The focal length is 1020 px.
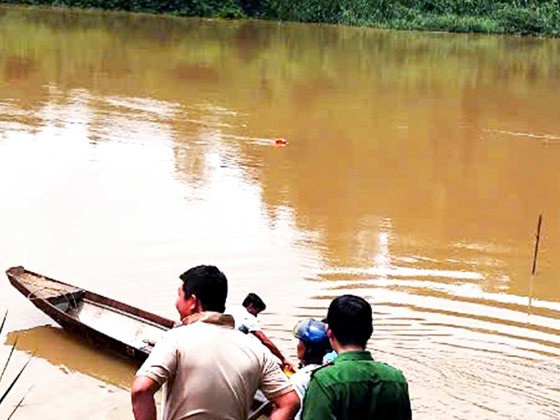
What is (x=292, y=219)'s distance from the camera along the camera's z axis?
9.27 meters

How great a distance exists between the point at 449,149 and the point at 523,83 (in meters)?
7.76

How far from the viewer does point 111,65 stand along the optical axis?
18929mm

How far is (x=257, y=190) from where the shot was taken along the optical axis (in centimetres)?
1026

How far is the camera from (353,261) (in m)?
8.21

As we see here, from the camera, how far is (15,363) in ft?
19.0

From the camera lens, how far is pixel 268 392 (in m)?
2.78

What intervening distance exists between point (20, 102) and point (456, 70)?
10.5m

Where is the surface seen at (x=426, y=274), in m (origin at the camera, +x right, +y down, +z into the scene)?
(1.11, 0.49, 8.00)

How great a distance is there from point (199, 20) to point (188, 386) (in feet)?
96.1

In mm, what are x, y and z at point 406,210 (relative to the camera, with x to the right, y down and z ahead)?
(1204, 1, 9964)

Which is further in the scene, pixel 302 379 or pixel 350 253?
pixel 350 253

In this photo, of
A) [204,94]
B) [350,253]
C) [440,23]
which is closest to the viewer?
[350,253]

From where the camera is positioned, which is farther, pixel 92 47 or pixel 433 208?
pixel 92 47

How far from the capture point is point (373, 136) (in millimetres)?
13685

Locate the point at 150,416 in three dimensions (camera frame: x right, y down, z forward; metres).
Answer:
(-0.33, 0.52, 2.58)

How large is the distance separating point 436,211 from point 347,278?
2530 millimetres

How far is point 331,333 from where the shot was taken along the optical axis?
268 centimetres

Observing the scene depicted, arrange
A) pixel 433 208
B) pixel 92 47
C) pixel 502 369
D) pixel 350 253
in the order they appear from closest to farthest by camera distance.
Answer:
1. pixel 502 369
2. pixel 350 253
3. pixel 433 208
4. pixel 92 47

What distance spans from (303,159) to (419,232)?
117 inches

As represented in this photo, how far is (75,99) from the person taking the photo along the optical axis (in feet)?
49.3

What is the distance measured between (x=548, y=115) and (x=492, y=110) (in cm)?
84

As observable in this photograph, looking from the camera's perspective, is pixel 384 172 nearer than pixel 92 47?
Yes
